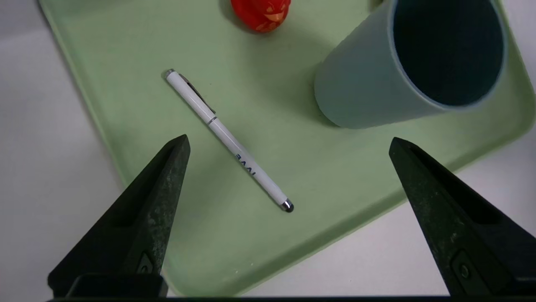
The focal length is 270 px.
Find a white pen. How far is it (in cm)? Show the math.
Location: (228, 138)
Endpoints: (168, 70), (292, 210)
Size in the image = sqrt((292 - 168)^2 + (210 - 70)^2) = 187 px
Physical size ≈ 14.0 cm
Distance from the camera = focal length * physical size / size in the image = 270 * 14.0 / 187 = 20.2 cm
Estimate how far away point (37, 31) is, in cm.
18.5
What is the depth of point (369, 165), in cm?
23.4
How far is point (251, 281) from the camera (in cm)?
20.3
